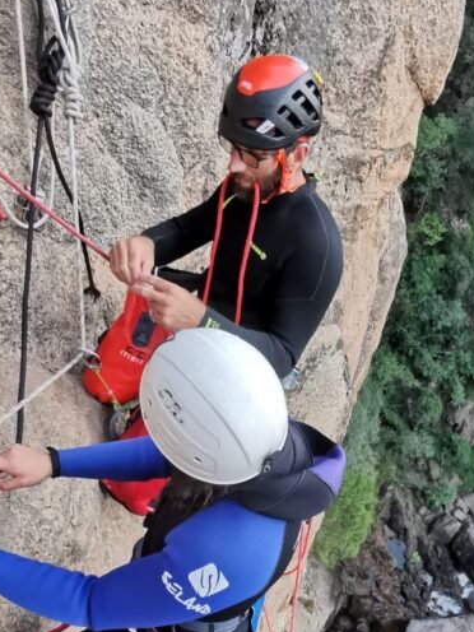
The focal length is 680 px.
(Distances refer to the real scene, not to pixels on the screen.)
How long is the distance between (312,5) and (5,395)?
2.88m

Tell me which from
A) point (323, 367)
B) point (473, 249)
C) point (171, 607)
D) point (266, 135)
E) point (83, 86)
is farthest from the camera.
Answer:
point (473, 249)

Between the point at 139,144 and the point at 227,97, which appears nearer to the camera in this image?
the point at 227,97

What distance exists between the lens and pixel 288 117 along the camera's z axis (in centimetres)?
236

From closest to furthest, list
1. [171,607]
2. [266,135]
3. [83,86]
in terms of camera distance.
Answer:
1. [171,607]
2. [266,135]
3. [83,86]

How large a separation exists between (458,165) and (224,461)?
11154 millimetres

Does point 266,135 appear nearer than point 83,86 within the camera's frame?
Yes

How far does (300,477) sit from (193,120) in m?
2.25

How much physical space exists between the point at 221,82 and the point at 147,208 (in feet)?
2.86

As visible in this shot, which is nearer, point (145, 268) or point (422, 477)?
point (145, 268)

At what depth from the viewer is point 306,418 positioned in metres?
4.88

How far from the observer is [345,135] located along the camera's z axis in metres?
4.63

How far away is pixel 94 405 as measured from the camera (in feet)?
10.0

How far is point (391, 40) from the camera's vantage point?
4.48 meters

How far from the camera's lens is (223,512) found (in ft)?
5.86

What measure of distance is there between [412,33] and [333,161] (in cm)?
96

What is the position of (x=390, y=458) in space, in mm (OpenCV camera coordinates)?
(2714, 2519, 11695)

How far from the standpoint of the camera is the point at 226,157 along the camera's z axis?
3.82 metres

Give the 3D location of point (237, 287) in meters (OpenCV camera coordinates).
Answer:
(0.01, -0.10, 2.72)

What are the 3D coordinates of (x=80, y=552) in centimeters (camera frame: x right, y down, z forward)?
(-60, 92, 262)

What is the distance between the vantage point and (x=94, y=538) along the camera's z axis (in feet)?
9.27

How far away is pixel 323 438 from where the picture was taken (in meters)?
2.03

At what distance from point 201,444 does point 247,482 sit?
0.59 feet
